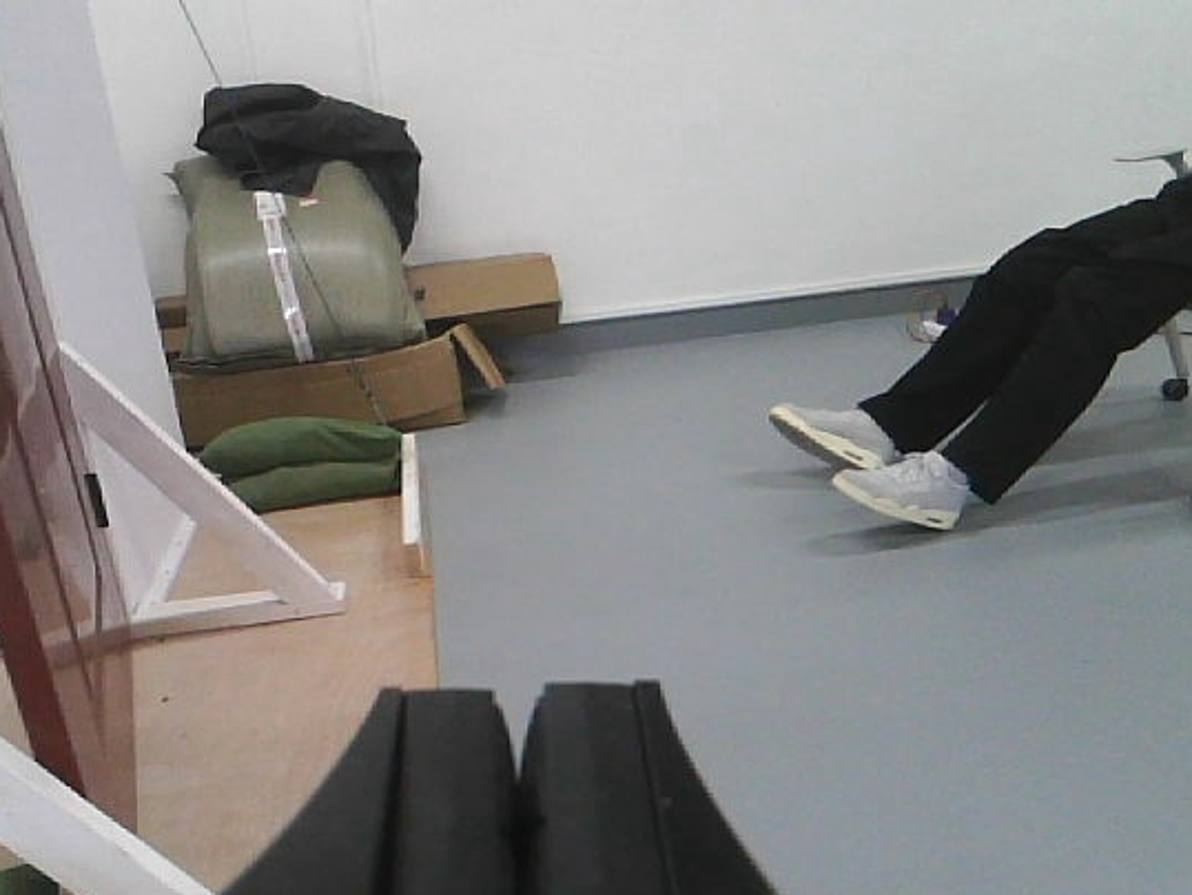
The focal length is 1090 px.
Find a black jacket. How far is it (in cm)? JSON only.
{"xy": [311, 134], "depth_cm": 294.8}
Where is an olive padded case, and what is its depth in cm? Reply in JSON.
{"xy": [300, 253], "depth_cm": 287.8}
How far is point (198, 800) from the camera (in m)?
1.598
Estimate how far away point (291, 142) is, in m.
2.971
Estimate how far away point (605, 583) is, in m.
2.119
